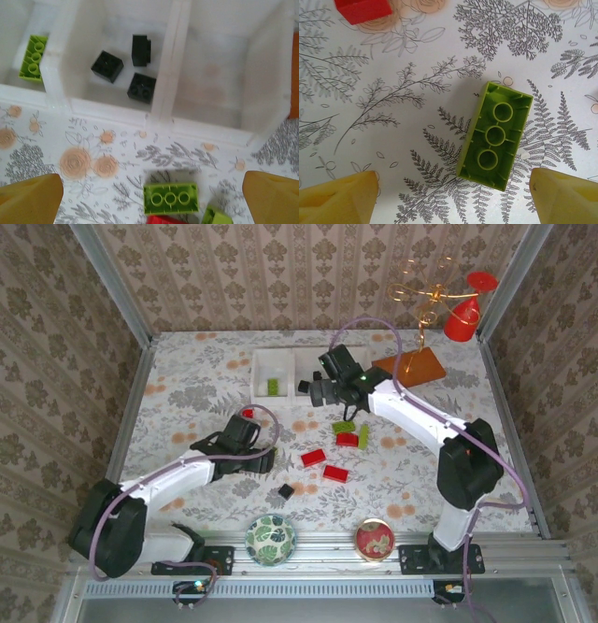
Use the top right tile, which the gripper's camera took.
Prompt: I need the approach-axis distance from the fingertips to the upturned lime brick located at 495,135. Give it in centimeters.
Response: Around 3.7 centimeters forward.

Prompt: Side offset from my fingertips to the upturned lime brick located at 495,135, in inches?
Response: About 1.2 inches to the right.

